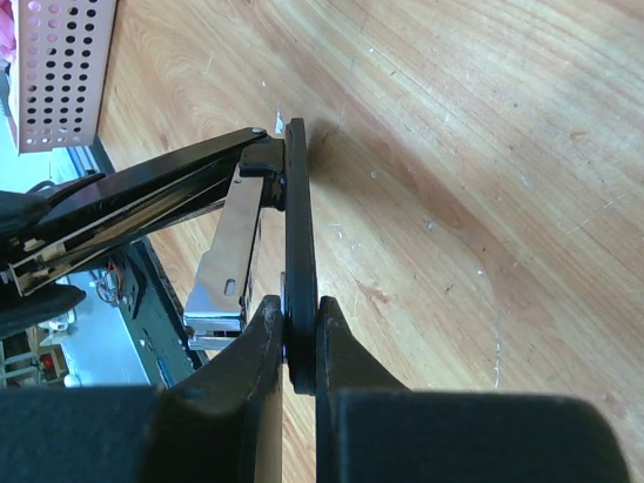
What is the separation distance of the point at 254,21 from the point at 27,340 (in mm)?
4701

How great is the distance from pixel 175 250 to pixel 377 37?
0.28m

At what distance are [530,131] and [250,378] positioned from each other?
5.21 inches

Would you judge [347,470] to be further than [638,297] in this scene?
No

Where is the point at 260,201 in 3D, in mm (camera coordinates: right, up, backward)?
(-25, 16, -185)

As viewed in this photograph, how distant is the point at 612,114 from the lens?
140 millimetres

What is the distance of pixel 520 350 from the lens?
175 millimetres

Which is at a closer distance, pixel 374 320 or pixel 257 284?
pixel 374 320

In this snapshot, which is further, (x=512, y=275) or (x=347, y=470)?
(x=512, y=275)

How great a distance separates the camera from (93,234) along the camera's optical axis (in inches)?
7.49

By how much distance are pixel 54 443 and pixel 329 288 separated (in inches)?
9.02

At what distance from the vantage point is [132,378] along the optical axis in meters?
0.60

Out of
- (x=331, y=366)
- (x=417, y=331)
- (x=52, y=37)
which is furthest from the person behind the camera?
(x=52, y=37)

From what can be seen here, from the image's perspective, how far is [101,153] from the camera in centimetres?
55.6

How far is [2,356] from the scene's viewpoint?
157.51 inches

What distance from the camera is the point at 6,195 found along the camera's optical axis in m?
0.15

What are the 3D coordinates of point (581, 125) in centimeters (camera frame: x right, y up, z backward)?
(8.4, 3.8, -14.7)

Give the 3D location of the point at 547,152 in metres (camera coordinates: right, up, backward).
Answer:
(0.078, 0.031, -0.156)

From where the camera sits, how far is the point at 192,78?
34.7cm

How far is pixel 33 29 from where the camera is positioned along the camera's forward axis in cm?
41.2

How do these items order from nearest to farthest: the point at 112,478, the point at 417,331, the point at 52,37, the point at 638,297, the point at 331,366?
the point at 112,478 < the point at 331,366 < the point at 638,297 < the point at 417,331 < the point at 52,37

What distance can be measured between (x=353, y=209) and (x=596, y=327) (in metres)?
0.12

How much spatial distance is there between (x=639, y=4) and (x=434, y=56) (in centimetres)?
7.2
